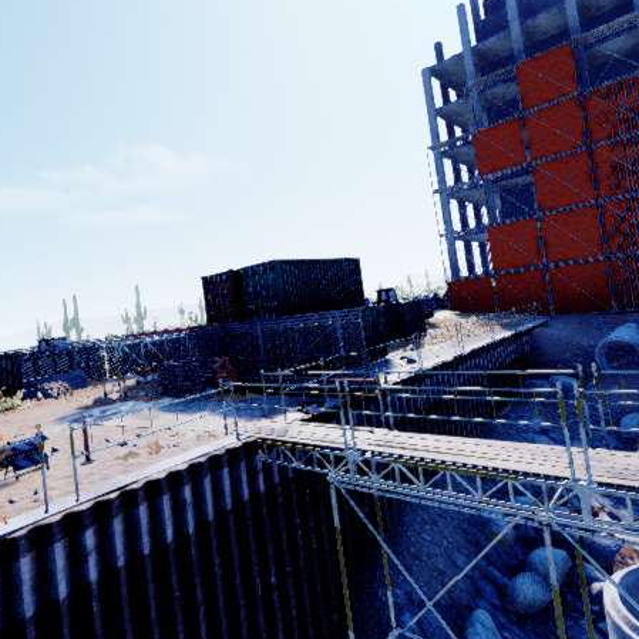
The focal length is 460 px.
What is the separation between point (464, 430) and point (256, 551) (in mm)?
11826

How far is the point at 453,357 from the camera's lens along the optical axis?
20204mm

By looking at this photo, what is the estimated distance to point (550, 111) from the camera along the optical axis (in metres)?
34.0

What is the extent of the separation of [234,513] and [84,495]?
132 inches

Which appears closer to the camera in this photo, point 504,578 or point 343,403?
point 343,403

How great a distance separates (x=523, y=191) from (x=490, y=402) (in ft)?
87.3

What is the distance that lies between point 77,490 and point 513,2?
45.2 meters

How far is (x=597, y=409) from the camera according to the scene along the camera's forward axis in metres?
23.2

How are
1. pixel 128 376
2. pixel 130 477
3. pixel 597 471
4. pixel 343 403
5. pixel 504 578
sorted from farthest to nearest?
1. pixel 128 376
2. pixel 504 578
3. pixel 343 403
4. pixel 130 477
5. pixel 597 471

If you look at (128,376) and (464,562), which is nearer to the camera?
(464,562)

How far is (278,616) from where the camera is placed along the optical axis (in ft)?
36.6

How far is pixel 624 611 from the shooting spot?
9.34 m

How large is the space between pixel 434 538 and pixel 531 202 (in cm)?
3493

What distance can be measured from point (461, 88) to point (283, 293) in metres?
39.0

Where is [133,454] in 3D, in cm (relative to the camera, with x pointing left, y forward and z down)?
(434, 1060, 310)

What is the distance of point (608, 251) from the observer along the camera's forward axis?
114 feet

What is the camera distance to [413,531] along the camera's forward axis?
596 inches

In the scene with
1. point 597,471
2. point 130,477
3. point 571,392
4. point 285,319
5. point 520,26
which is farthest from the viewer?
point 520,26

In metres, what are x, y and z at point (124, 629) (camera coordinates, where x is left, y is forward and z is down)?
(3.48, 8.34, 5.48)

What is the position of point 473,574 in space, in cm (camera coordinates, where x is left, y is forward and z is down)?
(-463, 1472, 768)

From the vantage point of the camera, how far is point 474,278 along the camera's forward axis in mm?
39108

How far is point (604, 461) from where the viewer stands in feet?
24.1

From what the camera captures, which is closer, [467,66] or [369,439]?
[369,439]
